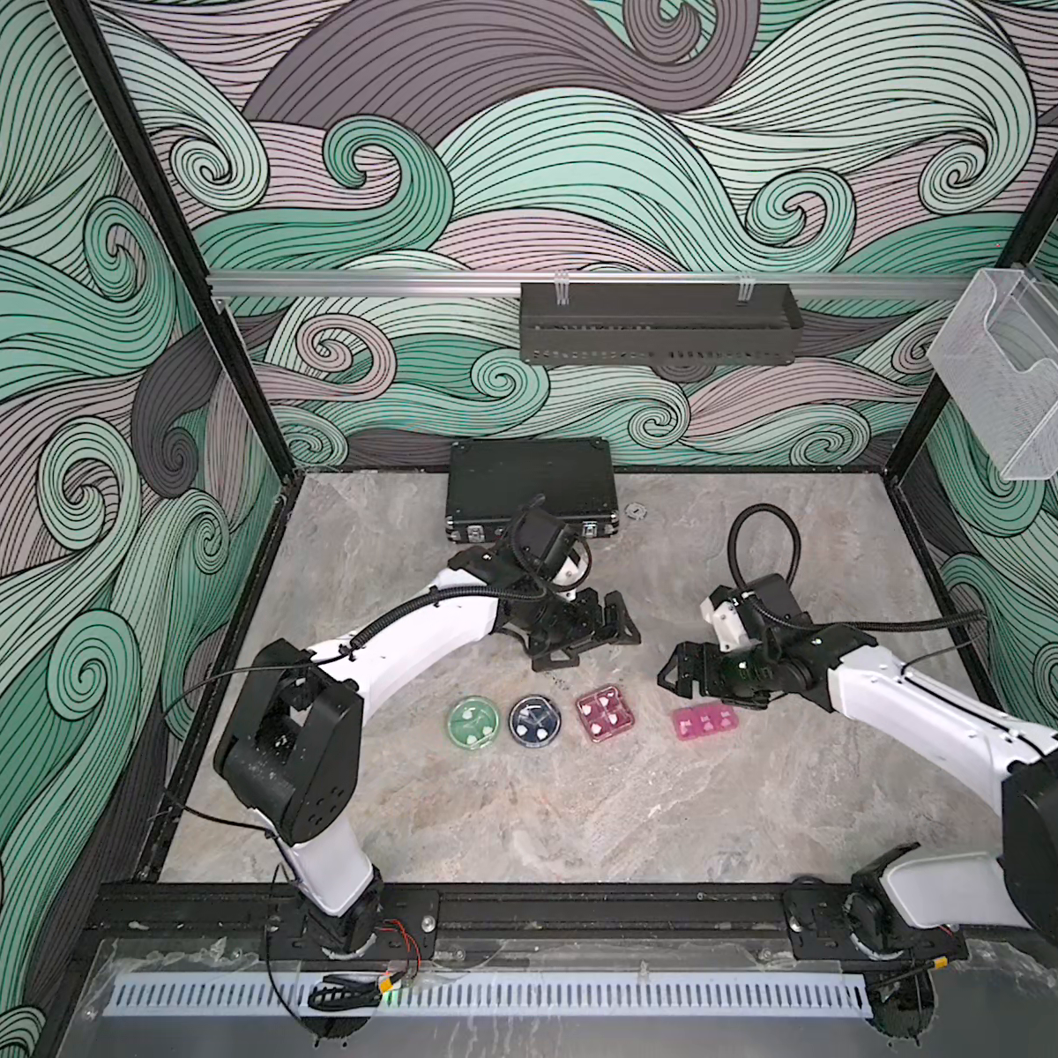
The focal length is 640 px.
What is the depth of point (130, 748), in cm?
83.9
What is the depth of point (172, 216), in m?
0.883
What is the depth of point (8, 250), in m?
0.651
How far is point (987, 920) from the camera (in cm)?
52.9
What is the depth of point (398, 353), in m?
1.095
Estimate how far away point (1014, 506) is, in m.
0.966
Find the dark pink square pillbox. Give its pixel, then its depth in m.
(604, 712), 0.911 m
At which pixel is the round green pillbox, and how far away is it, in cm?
(473, 721), 90.3 cm
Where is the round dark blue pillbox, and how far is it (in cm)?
(532, 721), 90.4 cm
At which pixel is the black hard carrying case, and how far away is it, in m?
(567, 483), 1.154 m
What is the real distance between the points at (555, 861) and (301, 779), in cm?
45.7
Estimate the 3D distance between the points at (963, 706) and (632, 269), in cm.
73.4
